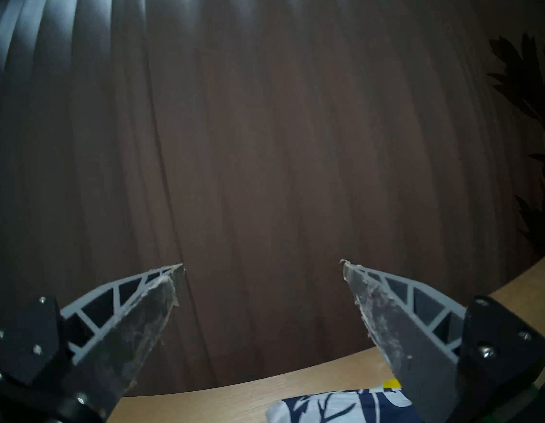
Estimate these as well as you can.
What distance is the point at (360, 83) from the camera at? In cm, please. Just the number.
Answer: 87.0
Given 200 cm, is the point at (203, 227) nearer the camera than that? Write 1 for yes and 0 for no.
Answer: 1
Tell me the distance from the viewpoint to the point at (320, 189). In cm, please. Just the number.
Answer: 87.1
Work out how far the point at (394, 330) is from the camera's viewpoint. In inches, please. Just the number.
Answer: 3.0
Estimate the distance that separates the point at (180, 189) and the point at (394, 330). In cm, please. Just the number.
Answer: 84.7
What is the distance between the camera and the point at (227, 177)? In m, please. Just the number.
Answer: 0.846
